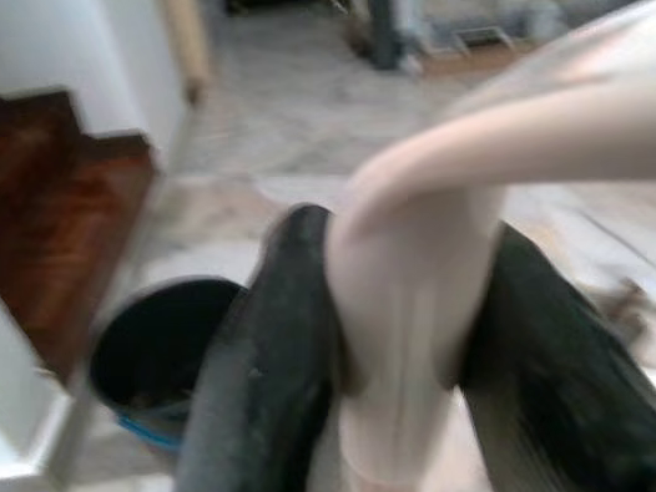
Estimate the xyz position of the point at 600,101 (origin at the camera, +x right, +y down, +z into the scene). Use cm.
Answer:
(3.0, -1.6, 5.5)

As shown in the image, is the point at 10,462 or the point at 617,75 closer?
the point at 617,75

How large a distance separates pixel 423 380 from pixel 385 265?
0.087ft

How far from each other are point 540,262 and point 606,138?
2.7cm

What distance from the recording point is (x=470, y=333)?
0.07m

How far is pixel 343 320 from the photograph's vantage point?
68 millimetres

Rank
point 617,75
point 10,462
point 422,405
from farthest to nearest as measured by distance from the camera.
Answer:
point 10,462, point 422,405, point 617,75

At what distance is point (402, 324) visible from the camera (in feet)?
0.22

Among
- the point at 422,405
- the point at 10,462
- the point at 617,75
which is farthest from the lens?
the point at 10,462

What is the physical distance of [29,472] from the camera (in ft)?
2.81

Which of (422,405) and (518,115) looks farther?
(422,405)

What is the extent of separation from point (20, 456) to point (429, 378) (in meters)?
1.00

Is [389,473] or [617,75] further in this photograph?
[389,473]

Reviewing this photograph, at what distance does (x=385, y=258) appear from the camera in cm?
6.0

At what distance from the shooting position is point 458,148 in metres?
0.06

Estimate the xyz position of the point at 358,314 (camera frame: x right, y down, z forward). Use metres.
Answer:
(0.004, 0.009, 0.066)

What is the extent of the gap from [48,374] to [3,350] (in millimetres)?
117

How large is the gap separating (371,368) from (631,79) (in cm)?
4.9

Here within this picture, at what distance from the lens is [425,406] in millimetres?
86

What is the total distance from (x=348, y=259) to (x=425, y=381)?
0.03 meters

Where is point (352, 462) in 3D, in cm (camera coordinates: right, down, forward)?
(0.5, 4.1, 9.5)

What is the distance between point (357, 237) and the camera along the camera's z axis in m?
0.06

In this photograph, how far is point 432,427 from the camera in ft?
0.32
